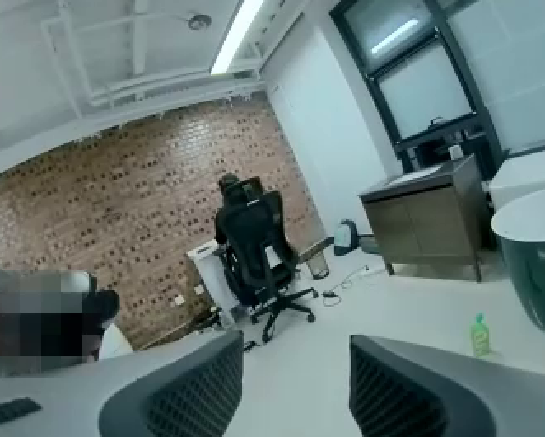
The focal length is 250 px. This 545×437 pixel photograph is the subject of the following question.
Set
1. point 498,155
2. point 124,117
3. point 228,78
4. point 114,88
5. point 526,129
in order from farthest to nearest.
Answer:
point 228,78, point 124,117, point 114,88, point 498,155, point 526,129

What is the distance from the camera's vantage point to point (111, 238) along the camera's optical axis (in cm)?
233.7

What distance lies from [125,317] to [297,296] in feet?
5.807

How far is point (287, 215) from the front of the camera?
320.7cm

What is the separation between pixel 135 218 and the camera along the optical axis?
2.457 meters

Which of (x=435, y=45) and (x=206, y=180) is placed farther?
(x=206, y=180)

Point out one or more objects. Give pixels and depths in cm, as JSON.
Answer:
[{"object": "bottle", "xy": [481, 335], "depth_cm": 76.1}]

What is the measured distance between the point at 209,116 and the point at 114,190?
1379 mm

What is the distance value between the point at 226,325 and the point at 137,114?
237.8 cm

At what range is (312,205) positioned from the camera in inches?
133.34

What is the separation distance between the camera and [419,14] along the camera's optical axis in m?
1.542

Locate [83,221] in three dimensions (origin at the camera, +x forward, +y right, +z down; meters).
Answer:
(2.231, -1.909, 0.034)

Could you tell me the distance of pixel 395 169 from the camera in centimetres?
224.7

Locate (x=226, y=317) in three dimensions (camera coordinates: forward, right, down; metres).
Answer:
(2.285, -0.448, 0.936)

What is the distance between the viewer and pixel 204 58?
2.434m

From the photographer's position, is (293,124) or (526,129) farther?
(293,124)

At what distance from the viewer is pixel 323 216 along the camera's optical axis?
131.27 inches

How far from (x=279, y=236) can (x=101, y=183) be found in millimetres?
1950
